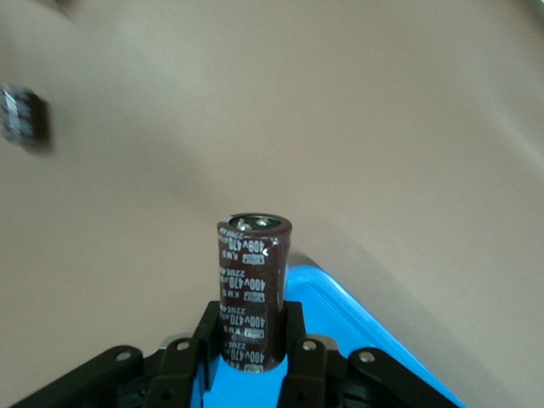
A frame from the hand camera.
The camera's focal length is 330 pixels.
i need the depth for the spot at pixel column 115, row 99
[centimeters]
32.4 centimeters
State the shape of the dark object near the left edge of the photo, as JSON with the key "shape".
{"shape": "cylinder"}
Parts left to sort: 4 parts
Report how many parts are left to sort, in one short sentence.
There are 4 parts left to sort.
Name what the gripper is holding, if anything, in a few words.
A brown cylindrical capacitor
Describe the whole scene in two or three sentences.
A black gripper holds a brown capacitor with pale printed markings upright between its jaws. Behind it is a bright blue object, and the background is a smooth beige surface. A second, blurry dark component with pale markings lies near the left edge.
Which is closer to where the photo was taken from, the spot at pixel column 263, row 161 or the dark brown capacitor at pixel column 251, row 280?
The dark brown capacitor at pixel column 251, row 280
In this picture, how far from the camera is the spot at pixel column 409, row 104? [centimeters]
32.8 centimeters
